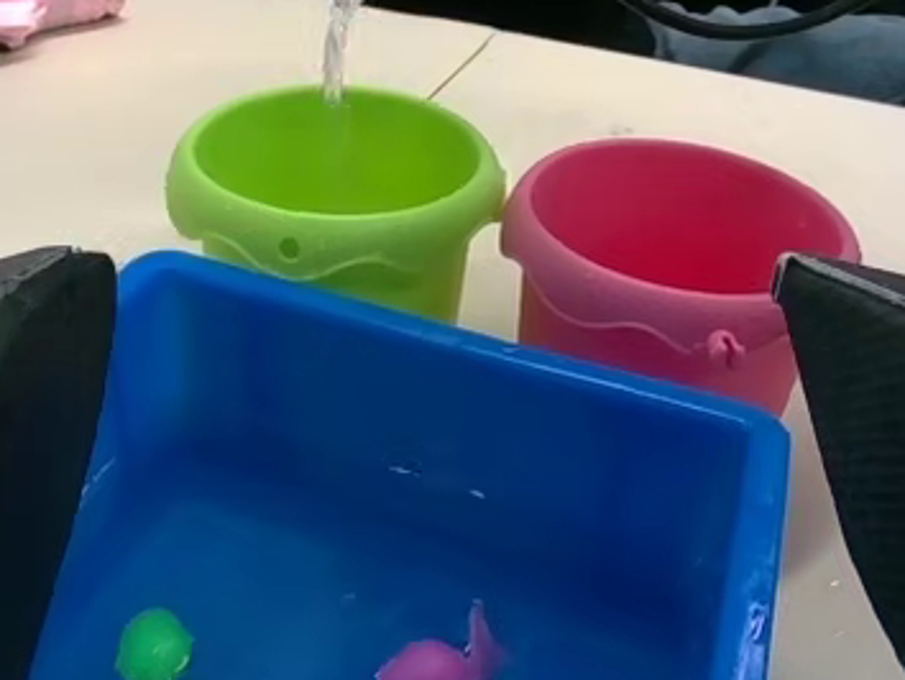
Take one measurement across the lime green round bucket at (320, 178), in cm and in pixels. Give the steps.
Actual size ≈ 10.6 cm
Endpoints: (178, 139), (484, 224)
Apparent size = sqrt((484 - 178)^2 + (224 - 139)^2) = 318 px
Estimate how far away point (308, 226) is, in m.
0.314
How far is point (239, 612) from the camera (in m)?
0.286
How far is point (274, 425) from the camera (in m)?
0.322
